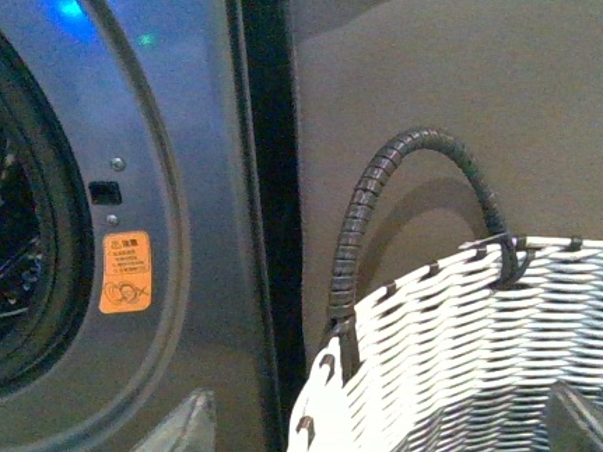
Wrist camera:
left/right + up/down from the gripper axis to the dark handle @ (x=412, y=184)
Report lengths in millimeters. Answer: In the end effector's frame, pointing the fingers straight at the dark handle @ (x=412, y=184) calls for a shift of 48 mm to the right and 56 mm down.
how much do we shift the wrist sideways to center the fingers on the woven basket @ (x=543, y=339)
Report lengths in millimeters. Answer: The off-center distance of the woven basket @ (x=543, y=339) from the gripper centerline is 143 mm to the right.
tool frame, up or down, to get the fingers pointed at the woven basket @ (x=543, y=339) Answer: In gripper coordinates, pointing straight at the woven basket @ (x=543, y=339) requires the gripper to move down.
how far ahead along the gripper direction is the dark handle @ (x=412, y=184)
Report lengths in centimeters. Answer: The fingertips would come level with the dark handle @ (x=412, y=184) after a forward move of 25 cm.
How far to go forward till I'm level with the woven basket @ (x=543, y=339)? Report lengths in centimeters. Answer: The approach-axis offset between the TCP and the woven basket @ (x=543, y=339) is 23 cm.
